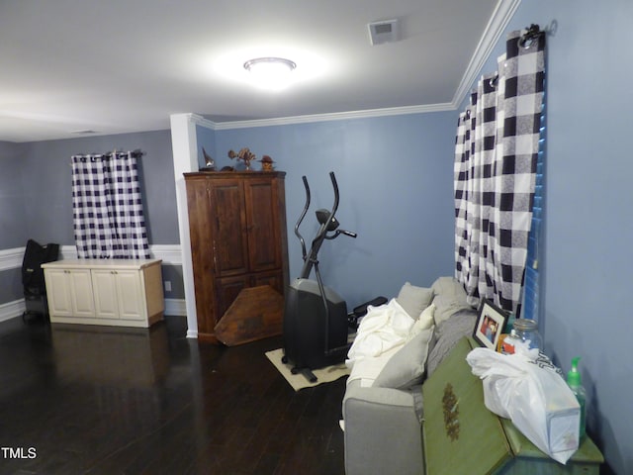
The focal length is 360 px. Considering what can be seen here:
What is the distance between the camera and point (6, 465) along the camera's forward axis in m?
2.13

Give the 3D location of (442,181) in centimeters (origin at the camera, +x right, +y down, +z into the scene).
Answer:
(135, -60, 384)

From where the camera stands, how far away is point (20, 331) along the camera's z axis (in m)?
4.36

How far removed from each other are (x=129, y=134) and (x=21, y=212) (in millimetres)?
2050

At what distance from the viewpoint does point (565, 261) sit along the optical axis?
3.97 feet

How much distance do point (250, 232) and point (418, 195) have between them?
1867 millimetres

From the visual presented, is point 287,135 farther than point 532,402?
Yes

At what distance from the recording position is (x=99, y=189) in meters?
4.69

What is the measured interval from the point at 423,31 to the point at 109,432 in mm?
3162

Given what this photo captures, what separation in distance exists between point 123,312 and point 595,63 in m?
4.80

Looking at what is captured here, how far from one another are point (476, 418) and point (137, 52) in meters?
2.45

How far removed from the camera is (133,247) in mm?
4715

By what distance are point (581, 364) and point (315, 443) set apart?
1.64 meters

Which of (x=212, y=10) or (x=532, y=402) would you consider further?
(x=212, y=10)

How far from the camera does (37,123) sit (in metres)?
3.82

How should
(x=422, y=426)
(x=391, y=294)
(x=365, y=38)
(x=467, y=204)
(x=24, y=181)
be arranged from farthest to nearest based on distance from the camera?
1. (x=24, y=181)
2. (x=391, y=294)
3. (x=467, y=204)
4. (x=365, y=38)
5. (x=422, y=426)

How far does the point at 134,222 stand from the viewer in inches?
183

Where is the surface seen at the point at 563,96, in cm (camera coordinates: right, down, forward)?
(82, -47, 119)

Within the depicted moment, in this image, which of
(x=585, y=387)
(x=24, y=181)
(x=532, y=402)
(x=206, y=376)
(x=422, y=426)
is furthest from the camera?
(x=24, y=181)

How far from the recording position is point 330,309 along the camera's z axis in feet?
10.2

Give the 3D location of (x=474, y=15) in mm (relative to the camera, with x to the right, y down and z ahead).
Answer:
(794, -1118, 1805)

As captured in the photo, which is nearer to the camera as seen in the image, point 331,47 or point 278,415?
point 331,47

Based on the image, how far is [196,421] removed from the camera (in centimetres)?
249
